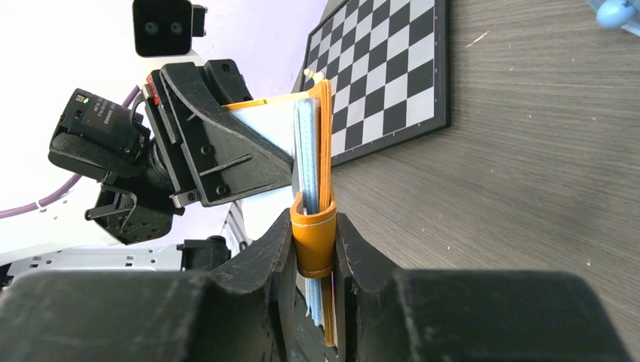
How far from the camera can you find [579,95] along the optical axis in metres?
0.242

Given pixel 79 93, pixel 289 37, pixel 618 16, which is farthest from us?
pixel 289 37

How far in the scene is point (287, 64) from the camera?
749 mm

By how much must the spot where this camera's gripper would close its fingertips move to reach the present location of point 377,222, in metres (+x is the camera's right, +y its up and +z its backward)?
(0.068, -0.030, -0.231)

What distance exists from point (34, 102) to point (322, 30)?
0.536 m

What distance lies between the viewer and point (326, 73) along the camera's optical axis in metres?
0.544

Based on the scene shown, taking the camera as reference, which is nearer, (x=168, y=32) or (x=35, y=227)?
(x=168, y=32)

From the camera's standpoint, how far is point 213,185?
224 mm

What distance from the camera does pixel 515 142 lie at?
27.2cm

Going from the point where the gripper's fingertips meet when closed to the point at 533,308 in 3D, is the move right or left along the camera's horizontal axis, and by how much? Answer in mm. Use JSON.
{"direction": "right", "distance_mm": 24}

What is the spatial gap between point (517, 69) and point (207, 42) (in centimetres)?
58.4

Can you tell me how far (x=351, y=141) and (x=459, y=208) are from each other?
0.177 m

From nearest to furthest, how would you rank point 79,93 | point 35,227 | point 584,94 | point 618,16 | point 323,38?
point 618,16 < point 584,94 < point 79,93 < point 35,227 < point 323,38

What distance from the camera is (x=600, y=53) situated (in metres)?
0.238

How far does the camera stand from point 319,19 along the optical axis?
74.1 cm

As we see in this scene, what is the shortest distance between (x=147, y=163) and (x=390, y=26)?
341mm

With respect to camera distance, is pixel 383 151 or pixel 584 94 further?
pixel 383 151

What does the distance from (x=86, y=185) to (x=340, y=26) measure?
43.7cm

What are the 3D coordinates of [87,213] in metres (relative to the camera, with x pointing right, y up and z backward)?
(-0.235, -0.032, -0.324)

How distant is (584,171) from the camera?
22.6 centimetres

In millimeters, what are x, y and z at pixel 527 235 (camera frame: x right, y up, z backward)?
(156, -41, -245)

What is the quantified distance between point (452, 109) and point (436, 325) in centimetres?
34.0

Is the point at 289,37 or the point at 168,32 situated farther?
the point at 289,37

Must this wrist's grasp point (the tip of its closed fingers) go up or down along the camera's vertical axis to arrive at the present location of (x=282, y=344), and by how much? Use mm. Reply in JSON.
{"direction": "down", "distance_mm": 20}

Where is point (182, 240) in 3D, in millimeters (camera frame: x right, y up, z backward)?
(-340, -144, -792)

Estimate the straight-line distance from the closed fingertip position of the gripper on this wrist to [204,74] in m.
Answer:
0.153

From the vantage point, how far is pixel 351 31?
1.681 ft
